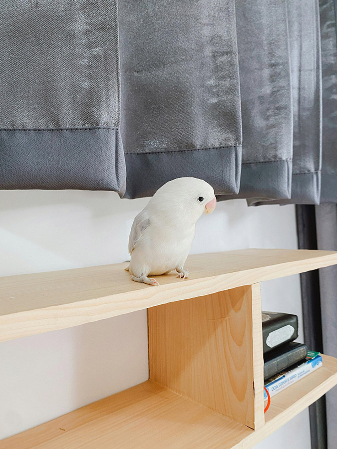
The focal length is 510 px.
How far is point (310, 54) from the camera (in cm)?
72.3
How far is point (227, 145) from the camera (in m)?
0.579
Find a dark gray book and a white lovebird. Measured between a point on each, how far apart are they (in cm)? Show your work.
Dark gray book: pixel (283, 357), depth ≈ 68.6 cm
White lovebird: pixel (168, 228), depth ≈ 48.9 cm
Difference in the image plane ≈ 23.2 cm
Depth difference = 68.6 − 48.9 = 19.7 cm
Straight-line distance = √(difference in the image plane² + depth difference²) = √(23.2² + 19.7²) = 30.4 cm
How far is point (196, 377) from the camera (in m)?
0.603
